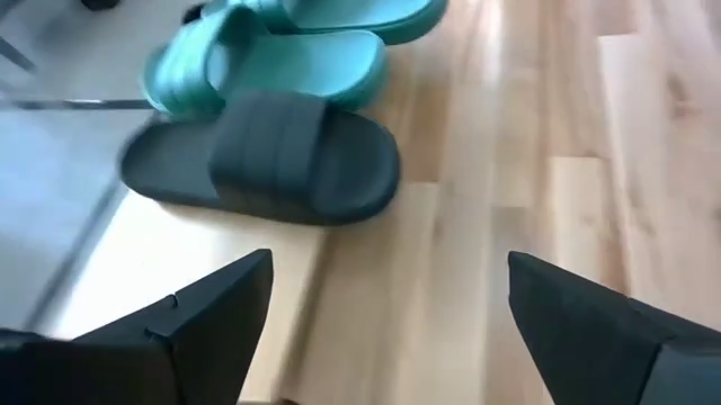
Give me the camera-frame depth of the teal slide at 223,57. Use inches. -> 12.7 inches
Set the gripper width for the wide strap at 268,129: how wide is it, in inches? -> 2.5 inches
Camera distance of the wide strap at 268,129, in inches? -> 9.5 inches
